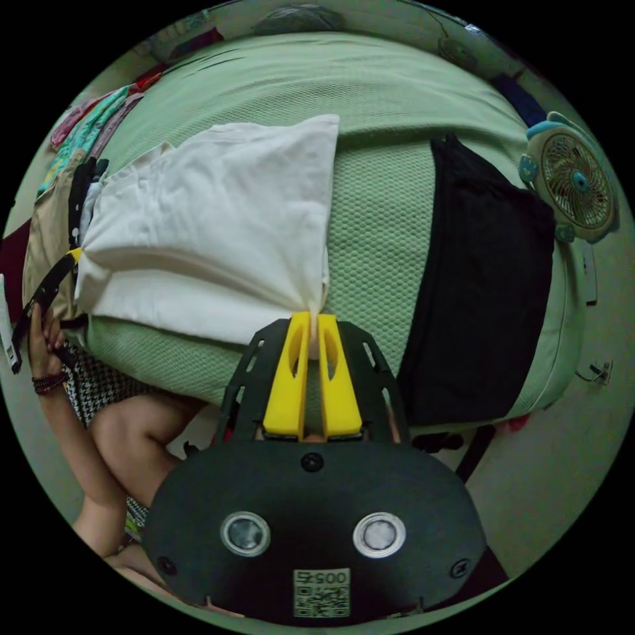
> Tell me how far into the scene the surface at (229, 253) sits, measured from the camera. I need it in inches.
7.5 inches, roughly.
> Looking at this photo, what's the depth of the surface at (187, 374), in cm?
22.1 centimeters.
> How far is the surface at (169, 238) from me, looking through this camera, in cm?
18.4 centimeters, roughly.
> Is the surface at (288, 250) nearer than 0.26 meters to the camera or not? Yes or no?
Yes
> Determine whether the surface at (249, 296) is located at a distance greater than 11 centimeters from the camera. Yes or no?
Yes
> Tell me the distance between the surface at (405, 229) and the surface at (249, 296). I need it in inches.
Close to 8.1 inches.
